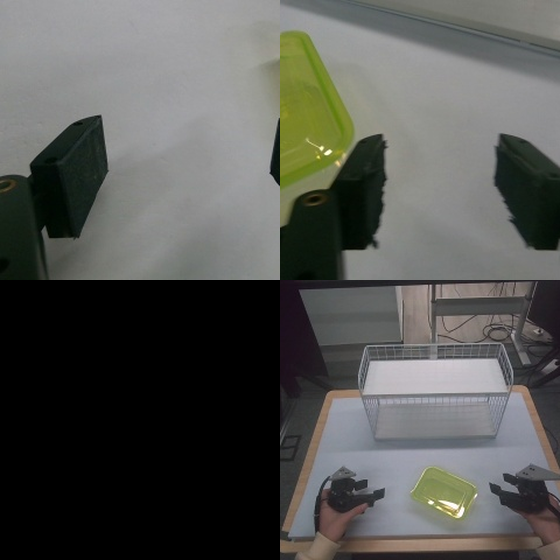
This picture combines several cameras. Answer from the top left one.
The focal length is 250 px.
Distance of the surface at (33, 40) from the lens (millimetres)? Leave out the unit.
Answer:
145
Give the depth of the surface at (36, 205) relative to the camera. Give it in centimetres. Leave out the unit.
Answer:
7
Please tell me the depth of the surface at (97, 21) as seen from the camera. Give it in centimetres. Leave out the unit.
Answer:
17
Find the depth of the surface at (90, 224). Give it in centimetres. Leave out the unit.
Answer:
11
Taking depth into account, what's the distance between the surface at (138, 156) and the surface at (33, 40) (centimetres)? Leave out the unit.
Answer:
9
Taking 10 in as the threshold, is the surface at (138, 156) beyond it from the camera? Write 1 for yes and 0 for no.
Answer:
0
